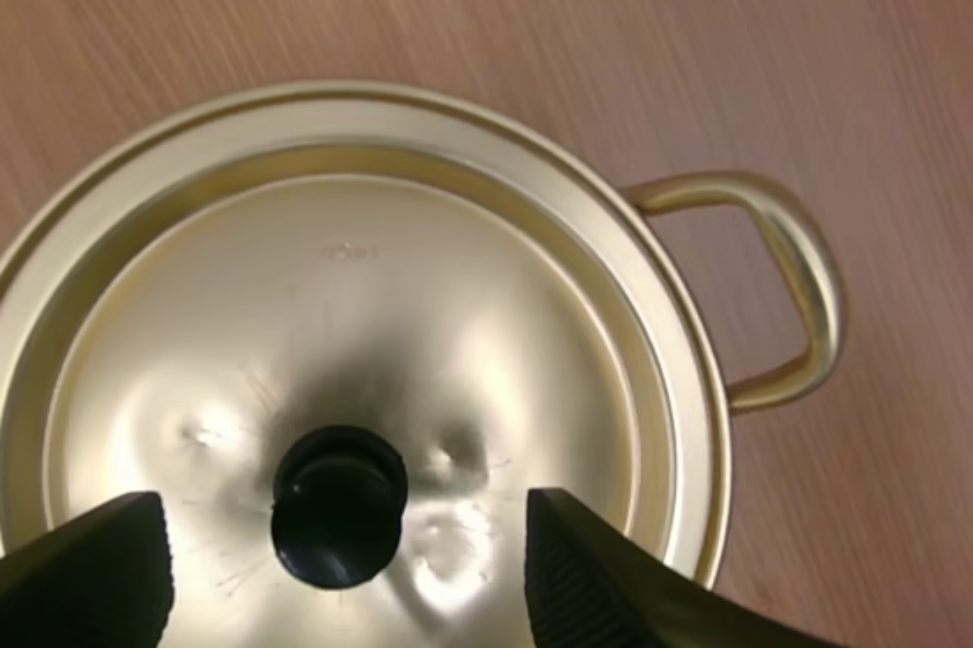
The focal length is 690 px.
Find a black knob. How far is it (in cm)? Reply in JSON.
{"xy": [339, 507], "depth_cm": 12.1}
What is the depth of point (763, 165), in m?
0.227
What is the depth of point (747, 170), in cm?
22.6
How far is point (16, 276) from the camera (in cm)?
14.4
